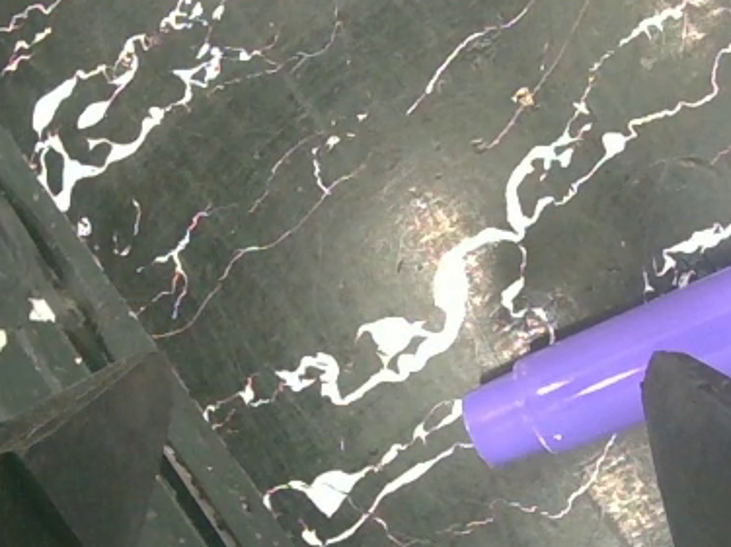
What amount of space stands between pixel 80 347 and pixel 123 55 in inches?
4.49

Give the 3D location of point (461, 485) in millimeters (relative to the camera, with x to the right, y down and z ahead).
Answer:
(33, 72, 288)

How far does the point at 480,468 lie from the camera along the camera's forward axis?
28.5 centimetres

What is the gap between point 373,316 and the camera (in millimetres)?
292

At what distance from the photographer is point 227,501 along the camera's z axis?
322 mm

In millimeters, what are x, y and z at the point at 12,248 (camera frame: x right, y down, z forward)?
(-140, -10, 344)

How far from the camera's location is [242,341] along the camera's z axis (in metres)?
0.310

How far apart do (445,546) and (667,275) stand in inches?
4.73

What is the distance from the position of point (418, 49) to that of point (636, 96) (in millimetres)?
72

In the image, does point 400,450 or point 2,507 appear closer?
point 2,507

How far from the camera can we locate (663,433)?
0.445 feet

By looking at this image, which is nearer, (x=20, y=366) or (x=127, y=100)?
(x=127, y=100)

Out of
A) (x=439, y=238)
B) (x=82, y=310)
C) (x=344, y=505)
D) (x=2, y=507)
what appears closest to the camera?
(x=2, y=507)

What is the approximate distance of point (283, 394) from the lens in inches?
12.09

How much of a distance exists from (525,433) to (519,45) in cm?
12.1

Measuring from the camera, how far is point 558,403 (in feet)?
0.806

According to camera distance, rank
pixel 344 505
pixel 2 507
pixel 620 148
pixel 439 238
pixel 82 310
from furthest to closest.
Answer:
1. pixel 82 310
2. pixel 344 505
3. pixel 439 238
4. pixel 620 148
5. pixel 2 507

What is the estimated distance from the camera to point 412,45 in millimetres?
277

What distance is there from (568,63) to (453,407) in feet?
0.391

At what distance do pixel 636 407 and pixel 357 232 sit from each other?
10.9 cm

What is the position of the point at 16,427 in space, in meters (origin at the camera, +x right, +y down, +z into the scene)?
(-0.044, 0.019, 0.109)

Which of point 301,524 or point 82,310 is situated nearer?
point 301,524

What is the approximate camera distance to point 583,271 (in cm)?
26.6
